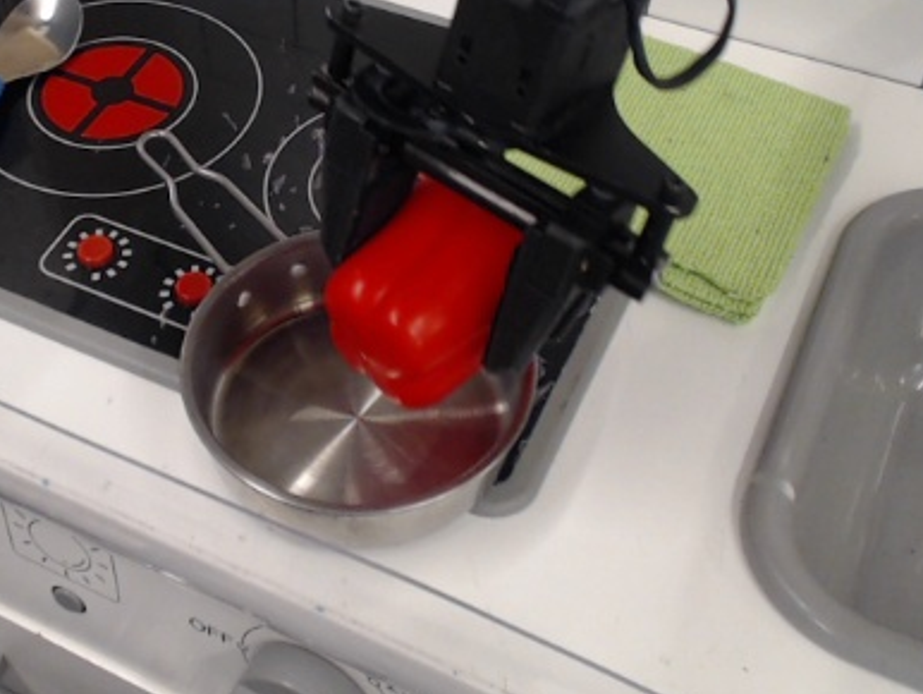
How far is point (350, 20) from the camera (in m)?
0.362
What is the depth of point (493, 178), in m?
0.353
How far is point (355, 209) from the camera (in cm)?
37.4
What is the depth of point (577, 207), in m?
0.341
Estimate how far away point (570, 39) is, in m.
0.321
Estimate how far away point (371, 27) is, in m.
0.362
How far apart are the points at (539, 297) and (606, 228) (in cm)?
2.4
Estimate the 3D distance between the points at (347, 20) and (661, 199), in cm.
9.0
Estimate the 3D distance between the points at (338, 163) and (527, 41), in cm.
6.6
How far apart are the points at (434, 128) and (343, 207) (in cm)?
3.2
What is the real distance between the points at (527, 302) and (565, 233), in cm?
2.3
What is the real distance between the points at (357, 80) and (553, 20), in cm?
6.4
